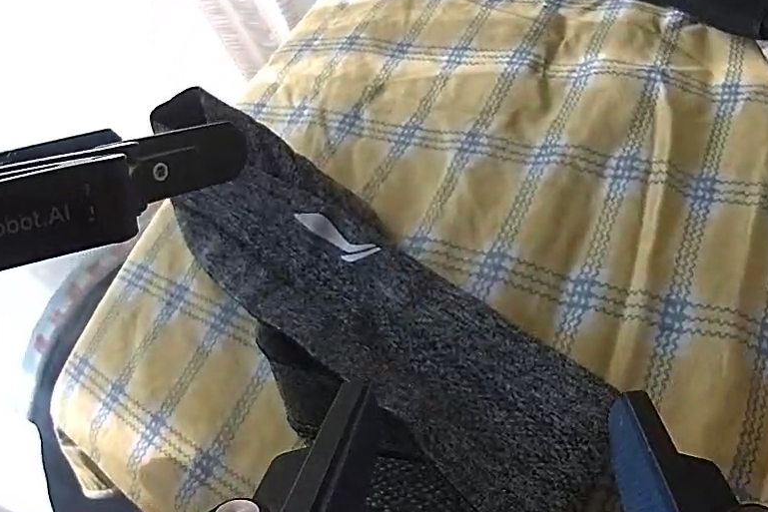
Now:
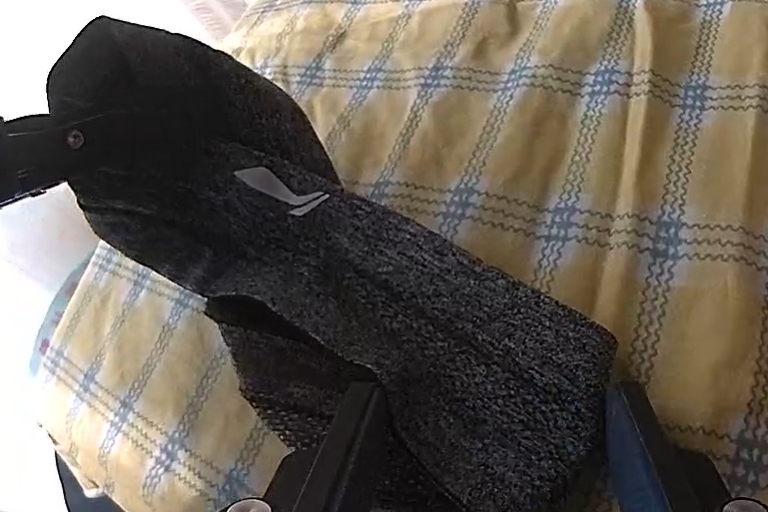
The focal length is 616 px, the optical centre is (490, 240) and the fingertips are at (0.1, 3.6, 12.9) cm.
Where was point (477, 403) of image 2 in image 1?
[495, 435]
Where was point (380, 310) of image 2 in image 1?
[410, 355]
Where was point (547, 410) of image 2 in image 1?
[561, 449]
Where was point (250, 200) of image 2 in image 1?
[307, 240]
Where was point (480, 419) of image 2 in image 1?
[498, 447]
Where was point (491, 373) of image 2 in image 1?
[512, 417]
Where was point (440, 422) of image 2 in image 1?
[463, 445]
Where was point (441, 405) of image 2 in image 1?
[462, 432]
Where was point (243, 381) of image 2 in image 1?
[291, 413]
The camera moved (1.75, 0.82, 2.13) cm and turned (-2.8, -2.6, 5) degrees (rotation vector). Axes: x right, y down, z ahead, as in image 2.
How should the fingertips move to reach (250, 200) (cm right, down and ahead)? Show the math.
Match in image 1: (307, 240)
Lens distortion: too large to triangulate
Depth ≈ 16.1 cm
Right of the camera ≈ -6.6 cm
Down from the camera ≈ -1.1 cm
Offset = (right, down, depth) − fingertips = (-6.6, -1.1, 16.1) − (0.1, 3.6, 12.9) = (-6.7, -4.7, 3.2) cm
Would the fingertips close on that exact spot? no
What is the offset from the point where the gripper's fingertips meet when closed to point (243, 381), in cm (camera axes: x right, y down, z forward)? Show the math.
Match in image 1: (291, 413)
Lens distortion: noticeable, but triangulation still works here
Without the rotation = (291, 413) rotated by (2.8, 2.6, -5) degrees = (338, 394)
Parallax in x = 338 − 243 = 95 px
Pixels from centre = 338 − 490 = -152 px
Depth = (focal length × move right − pixels from centre × move ahead) ÷ parallax = (616 × 1.75 − (-152) × 2.13) ÷ 95 = (1078 − (-323.76)) ÷ 95 = 1401.76 ÷ 95 = 14.8 cm
Right of the camera ≈ -6.4 cm
Down from the camera ≈ 3.6 cm
Offset = (right, down, depth) − fingertips = (-6.4, 3.6, 14.8) − (0.1, 3.6, 12.9) = (-6.5, 0.0, 1.9) cm
Would the fingertips close on that exact spot? no
